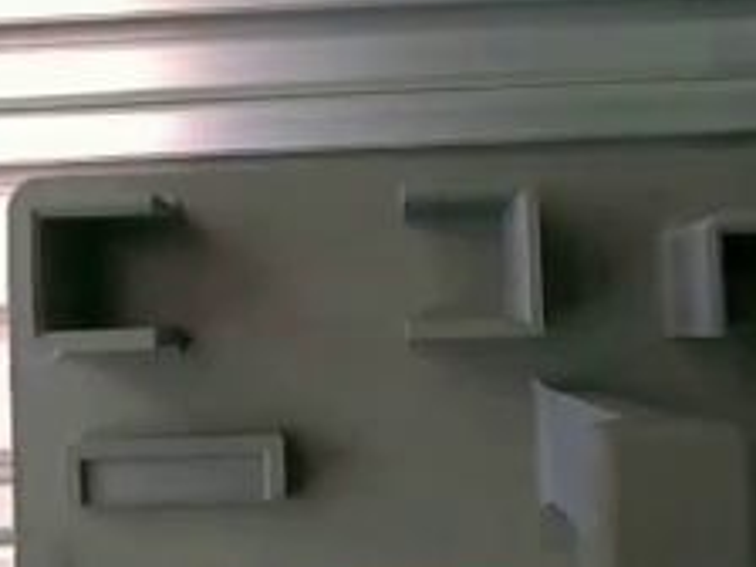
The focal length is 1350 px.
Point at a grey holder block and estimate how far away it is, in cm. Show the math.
Location: (123, 474)
Opposite edges: (73, 477), (285, 467)
Span in pixels = √((285 - 73)² + (477 - 467)²) = 212 px
True span ≈ 5.6 cm
Depth = focal length × true span / span in pixels = 1350 × 5.6 / 212 = 35.7 cm
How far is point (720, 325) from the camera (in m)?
0.320
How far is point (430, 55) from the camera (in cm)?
37.2
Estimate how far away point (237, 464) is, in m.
0.350
